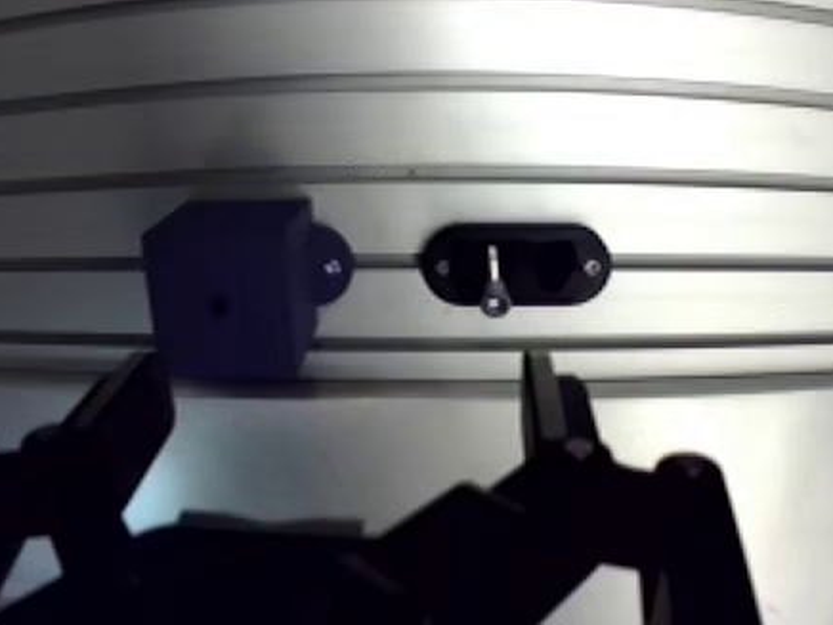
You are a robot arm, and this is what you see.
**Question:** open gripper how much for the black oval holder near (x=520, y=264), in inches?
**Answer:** 1.8

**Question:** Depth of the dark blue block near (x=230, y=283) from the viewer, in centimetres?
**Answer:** 33.6

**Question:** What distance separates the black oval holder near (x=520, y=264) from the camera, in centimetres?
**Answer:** 37.8

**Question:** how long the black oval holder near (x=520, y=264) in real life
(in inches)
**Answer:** 4.2

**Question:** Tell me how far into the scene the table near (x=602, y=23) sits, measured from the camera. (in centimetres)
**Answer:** 36.7

